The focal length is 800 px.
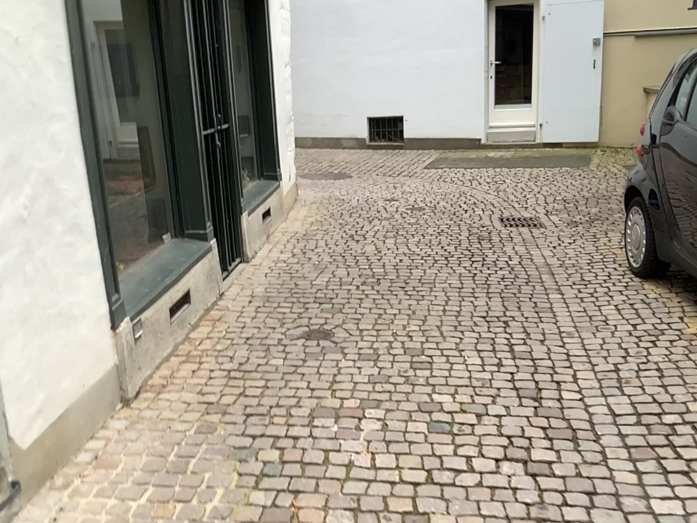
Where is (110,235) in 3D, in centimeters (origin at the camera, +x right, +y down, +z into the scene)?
(-112, -12, 375)

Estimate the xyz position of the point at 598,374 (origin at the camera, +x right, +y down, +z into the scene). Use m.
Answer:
(1.22, 0.56, 3.97)

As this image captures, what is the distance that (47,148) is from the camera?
307 centimetres

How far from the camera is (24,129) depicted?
2902 mm

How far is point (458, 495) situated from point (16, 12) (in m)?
2.35

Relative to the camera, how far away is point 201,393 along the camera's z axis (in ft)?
12.6

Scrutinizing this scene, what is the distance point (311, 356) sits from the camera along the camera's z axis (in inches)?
171

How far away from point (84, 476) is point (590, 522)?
6.10ft

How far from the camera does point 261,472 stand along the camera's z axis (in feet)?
10.0

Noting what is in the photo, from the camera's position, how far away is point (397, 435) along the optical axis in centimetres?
336

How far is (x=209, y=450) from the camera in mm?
3242

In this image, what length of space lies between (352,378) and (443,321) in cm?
106

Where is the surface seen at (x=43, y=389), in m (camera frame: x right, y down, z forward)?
(-1.13, 0.47, 2.91)

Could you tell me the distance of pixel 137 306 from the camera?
3.97 m

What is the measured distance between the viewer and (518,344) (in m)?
4.45
